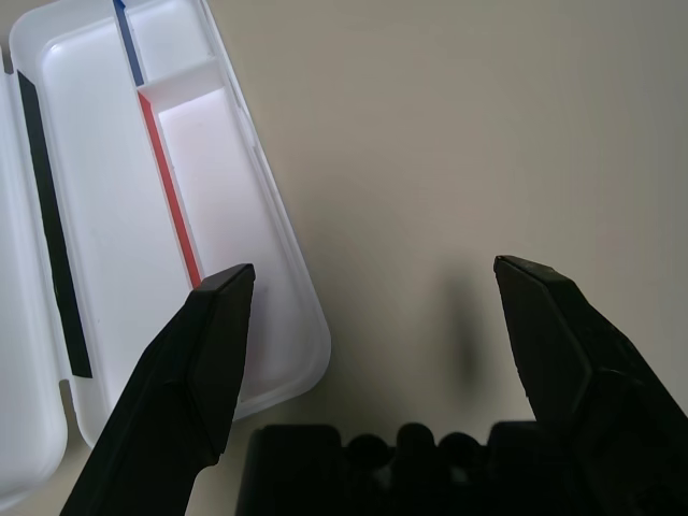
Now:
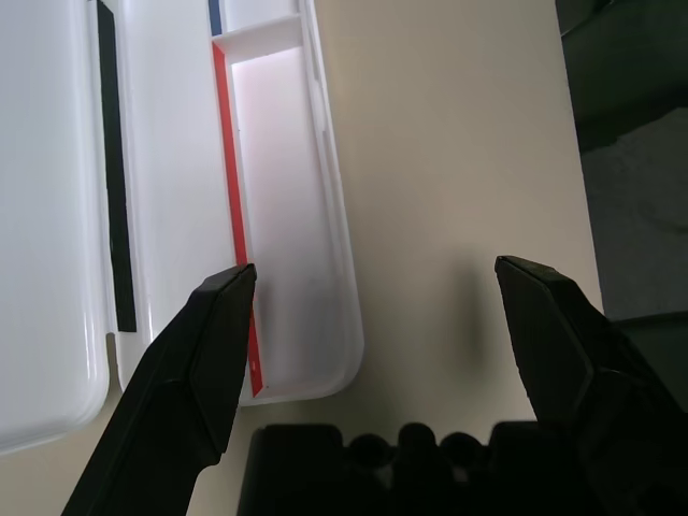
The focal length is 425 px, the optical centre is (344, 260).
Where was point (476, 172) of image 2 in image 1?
hidden
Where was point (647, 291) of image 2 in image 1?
hidden
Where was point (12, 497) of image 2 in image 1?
out of view
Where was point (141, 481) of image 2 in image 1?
on the gripper
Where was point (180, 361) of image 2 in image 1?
on the gripper
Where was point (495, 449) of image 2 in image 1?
on the gripper
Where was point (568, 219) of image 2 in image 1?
out of view
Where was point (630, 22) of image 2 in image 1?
out of view
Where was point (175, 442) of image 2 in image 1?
on the gripper
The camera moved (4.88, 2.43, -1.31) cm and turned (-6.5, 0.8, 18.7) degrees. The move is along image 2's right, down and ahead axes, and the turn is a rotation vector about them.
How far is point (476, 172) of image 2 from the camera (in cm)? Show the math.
Same point in image 1: hidden, so can't triangulate
Depth ≈ 15.3 cm
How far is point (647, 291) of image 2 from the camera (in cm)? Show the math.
Same point in image 1: hidden, so can't triangulate
Depth ≈ 86.8 cm
